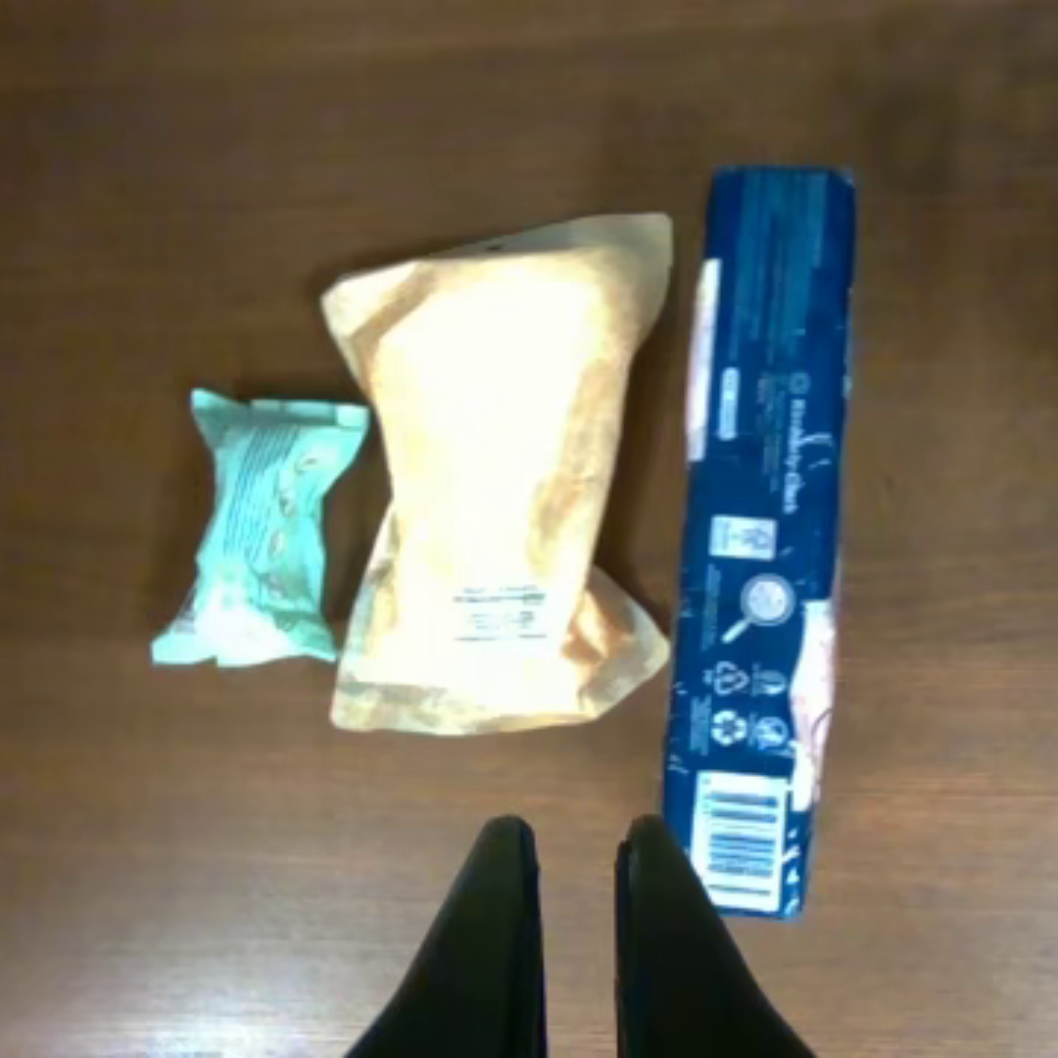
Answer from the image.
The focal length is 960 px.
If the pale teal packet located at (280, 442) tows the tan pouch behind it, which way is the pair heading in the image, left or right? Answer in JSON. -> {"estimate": "left"}
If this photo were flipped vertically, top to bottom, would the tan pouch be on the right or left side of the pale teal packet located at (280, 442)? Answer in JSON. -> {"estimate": "right"}
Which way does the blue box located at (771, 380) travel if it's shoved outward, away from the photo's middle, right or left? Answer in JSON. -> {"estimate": "right"}
